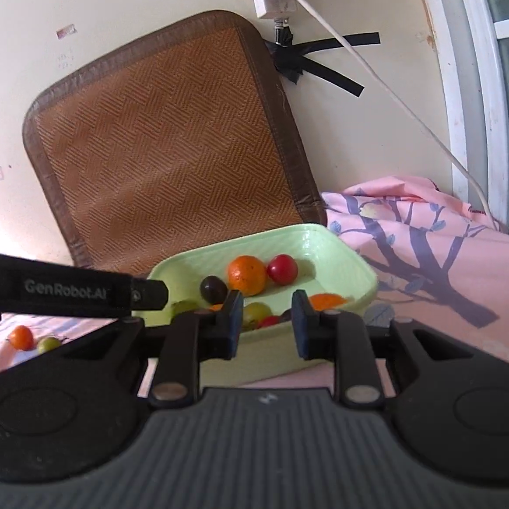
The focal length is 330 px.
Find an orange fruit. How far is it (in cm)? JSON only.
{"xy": [245, 271], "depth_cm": 30.6}
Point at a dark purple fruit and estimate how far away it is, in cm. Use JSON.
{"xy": [213, 290], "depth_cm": 30.3}
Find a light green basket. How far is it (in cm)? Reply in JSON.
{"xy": [328, 265], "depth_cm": 29.7}
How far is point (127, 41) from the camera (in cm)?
37.9
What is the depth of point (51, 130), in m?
0.390
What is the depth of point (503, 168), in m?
0.363
